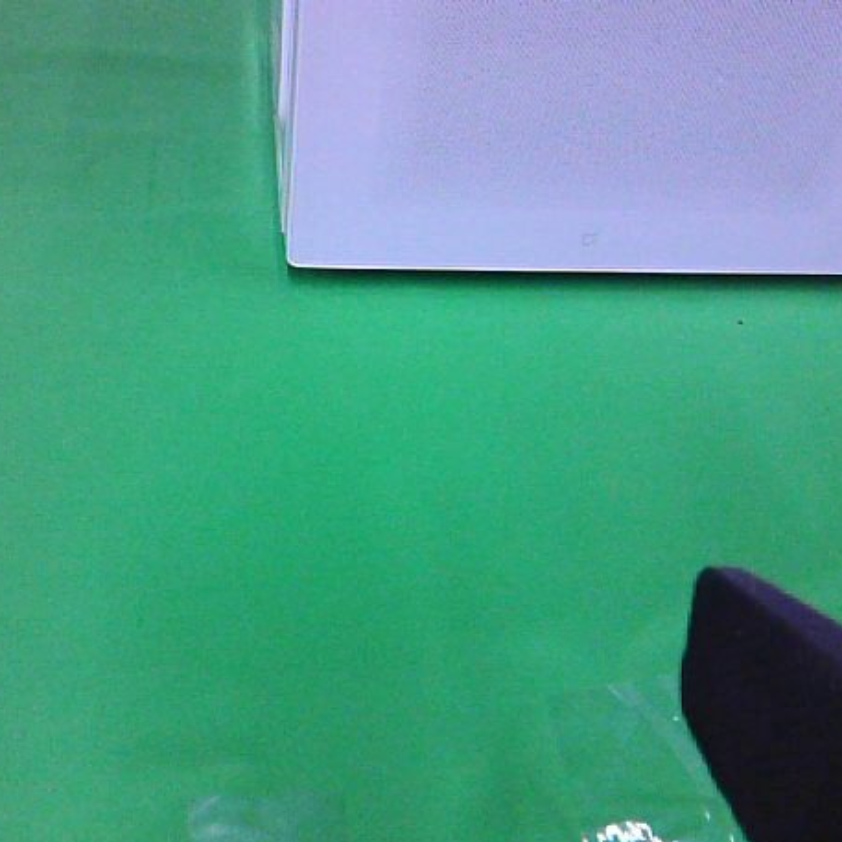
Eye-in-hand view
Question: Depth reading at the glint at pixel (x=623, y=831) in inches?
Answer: The depth is 14.1in.

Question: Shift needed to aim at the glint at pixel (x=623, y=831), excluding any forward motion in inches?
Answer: Move the gripper 4.7in to the right and 8.3in down.

